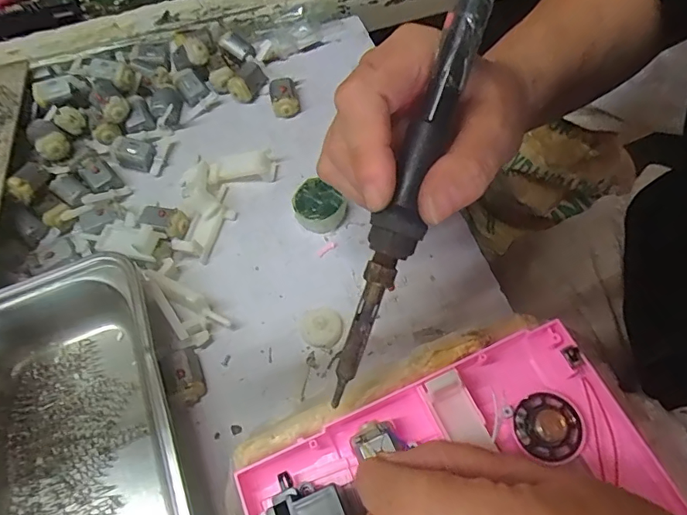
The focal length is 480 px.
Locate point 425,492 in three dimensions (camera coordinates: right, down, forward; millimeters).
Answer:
(24, 70, 143)

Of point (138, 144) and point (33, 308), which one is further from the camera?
point (138, 144)

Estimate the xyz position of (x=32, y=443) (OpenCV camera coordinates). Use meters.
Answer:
(-0.159, 0.095, 0.248)

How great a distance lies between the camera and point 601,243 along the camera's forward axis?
365mm

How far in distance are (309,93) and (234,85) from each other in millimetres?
56

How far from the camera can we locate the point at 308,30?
39.2 centimetres

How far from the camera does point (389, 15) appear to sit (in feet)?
1.430

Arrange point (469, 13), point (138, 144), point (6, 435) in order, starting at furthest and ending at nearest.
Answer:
1. point (138, 144)
2. point (6, 435)
3. point (469, 13)

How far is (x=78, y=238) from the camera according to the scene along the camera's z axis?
30.6 cm

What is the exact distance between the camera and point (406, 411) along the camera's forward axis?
8.88 inches

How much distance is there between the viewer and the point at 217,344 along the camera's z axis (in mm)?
279

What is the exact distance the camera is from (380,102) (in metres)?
0.178

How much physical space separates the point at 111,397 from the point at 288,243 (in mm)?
133

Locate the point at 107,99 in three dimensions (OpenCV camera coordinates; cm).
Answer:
(-16.2, -10.9, 33.3)

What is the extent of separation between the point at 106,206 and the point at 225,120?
0.361 feet

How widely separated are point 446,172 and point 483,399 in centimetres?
11.1

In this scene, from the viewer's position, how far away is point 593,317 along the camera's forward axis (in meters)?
0.325

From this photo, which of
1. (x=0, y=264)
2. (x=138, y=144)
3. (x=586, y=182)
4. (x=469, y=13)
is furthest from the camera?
(x=586, y=182)

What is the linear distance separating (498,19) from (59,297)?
1.505ft

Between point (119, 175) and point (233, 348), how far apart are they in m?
0.153

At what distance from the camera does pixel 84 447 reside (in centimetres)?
24.8

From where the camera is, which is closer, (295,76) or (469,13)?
(469,13)

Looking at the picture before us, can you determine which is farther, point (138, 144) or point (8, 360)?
point (138, 144)
